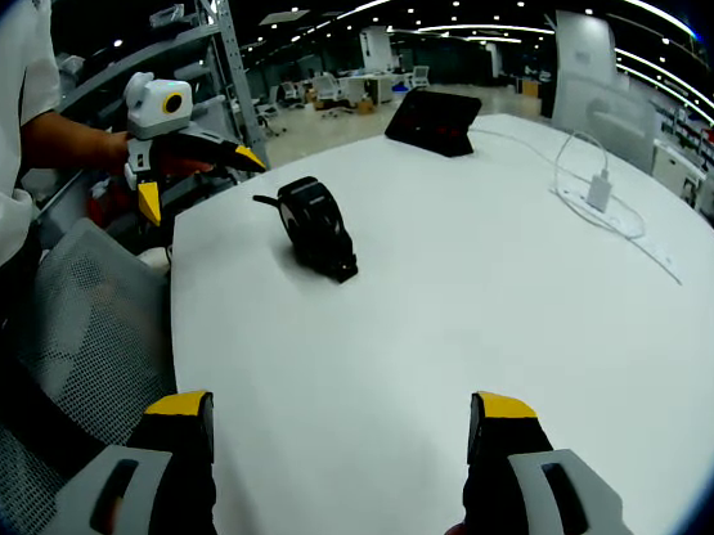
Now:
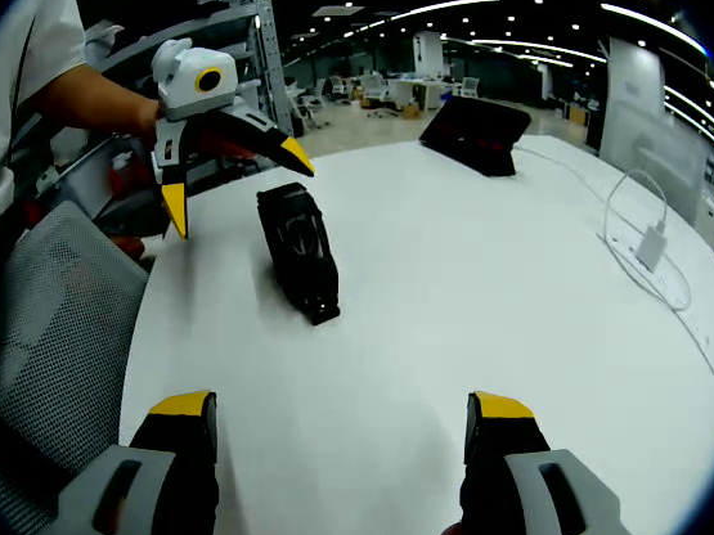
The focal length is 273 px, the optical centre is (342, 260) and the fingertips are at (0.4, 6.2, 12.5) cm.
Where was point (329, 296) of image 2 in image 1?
[347, 259]
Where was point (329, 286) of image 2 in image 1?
[347, 251]
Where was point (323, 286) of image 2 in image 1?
[344, 250]
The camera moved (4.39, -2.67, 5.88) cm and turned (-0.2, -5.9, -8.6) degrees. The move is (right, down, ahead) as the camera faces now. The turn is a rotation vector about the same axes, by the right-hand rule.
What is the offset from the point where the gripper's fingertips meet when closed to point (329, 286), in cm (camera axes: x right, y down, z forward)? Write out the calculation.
Same point in image 1: (347, 251)
Lens distortion: small
Without the rotation = (347, 251) rotated by (0.2, 5.9, 8.6) degrees = (377, 253)
Shift in x = 377 - 329 = 48 px
Pixels from centre = 377 - 342 = 35 px
Depth = (focal length × move right - pixels from centre × move ahead) / shift = (273 × 4.39 - 35 × 5.88) / 48 = (1198.47 - 205.8) / 48 = 992.67 / 48 = 20.7 cm
Right of the camera = (x - centre x) × depth / focal length = (329 - 342) × 20.7 / 273 = -1.0 cm
Down from the camera = (y - centre y) × depth / focal length = (286 - 260) × 20.7 / 273 = 2.0 cm
From the fingertips = (right, down, depth) - fingertips = (-1.0, 2.0, 20.7) - (0.4, 6.2, 12.5) = (-1.4, -4.2, 8.2) cm
Between the fingers? no
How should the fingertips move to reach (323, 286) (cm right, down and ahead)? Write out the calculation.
Same point in image 1: (344, 250)
Lens distortion: small
Without the rotation = (344, 250) rotated by (0.2, 5.9, 8.6) degrees = (374, 252)
Shift in x = 374 - 323 = 51 px
Pixels from centre = 374 - 342 = 32 px
Depth = (focal length × move right - pixels from centre × move ahead) / shift = (273 × 4.39 - 32 × 5.88) / 51 = (1198.47 - 188.16) / 51 = 1010.31 / 51 = 19.8 cm
Right of the camera = (x - centre x) × depth / focal length = (323 - 342) × 19.8 / 273 = -1.4 cm
Down from the camera = (y - centre y) × depth / focal length = (286 - 260) × 19.8 / 273 = 1.9 cm
From the fingertips = (right, down, depth) - fingertips = (-1.4, 1.9, 19.8) - (0.4, 6.2, 12.5) = (-1.8, -4.3, 7.3) cm
Between the fingers? no
